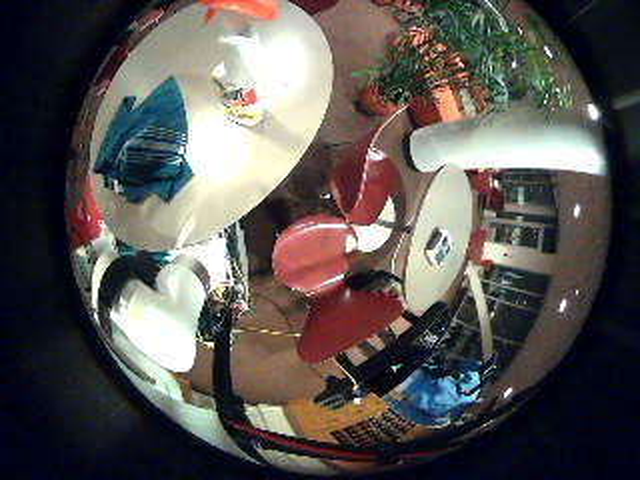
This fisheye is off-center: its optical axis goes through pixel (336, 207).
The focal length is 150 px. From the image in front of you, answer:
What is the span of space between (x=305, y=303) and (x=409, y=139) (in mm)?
2275

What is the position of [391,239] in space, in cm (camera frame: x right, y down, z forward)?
(69.4, 53.4, 194.1)

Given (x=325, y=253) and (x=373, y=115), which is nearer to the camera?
(x=325, y=253)

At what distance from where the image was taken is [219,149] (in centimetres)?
25.8

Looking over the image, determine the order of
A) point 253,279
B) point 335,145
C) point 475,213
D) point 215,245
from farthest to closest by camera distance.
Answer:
point 475,213, point 335,145, point 253,279, point 215,245

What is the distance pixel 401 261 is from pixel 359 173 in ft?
6.926

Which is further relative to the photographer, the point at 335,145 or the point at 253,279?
the point at 335,145

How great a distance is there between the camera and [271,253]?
3.555ft

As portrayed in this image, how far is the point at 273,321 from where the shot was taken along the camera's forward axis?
1.105 metres

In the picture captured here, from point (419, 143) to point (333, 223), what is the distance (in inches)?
53.07

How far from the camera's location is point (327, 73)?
355 millimetres

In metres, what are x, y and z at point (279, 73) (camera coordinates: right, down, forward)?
(-0.157, -0.327, 0.297)

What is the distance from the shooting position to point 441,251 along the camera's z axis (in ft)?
2.333

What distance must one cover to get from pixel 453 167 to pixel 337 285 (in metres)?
1.044

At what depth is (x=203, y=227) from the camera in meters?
0.248

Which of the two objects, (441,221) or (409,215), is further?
(409,215)

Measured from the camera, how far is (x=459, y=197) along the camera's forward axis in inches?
34.71

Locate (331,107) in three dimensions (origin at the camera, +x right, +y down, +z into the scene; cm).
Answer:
(-8.0, -84.2, 124.0)

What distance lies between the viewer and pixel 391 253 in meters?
1.955

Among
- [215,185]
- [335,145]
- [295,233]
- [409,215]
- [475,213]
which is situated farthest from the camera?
[475,213]

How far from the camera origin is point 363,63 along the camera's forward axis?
1405 mm

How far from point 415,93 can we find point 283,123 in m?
1.230

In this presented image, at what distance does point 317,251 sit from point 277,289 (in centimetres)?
70.7
